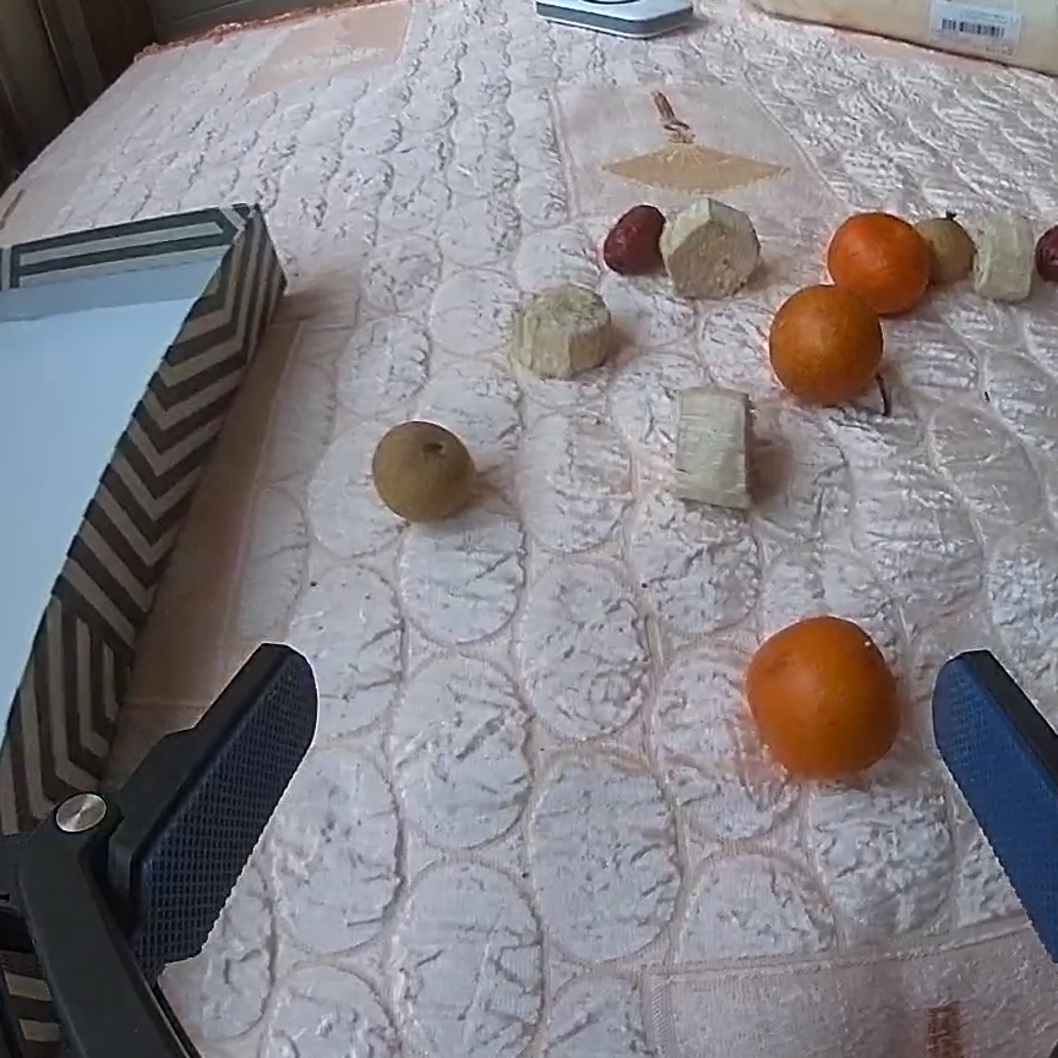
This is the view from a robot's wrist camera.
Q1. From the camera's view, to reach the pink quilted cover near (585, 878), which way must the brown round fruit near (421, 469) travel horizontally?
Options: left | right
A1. right

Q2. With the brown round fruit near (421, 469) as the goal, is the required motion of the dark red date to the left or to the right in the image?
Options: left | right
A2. left

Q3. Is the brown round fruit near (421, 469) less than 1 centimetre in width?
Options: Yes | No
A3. No

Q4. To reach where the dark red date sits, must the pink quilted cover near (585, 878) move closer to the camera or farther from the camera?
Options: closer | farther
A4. farther

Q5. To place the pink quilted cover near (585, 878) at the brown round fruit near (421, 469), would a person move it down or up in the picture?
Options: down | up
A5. up

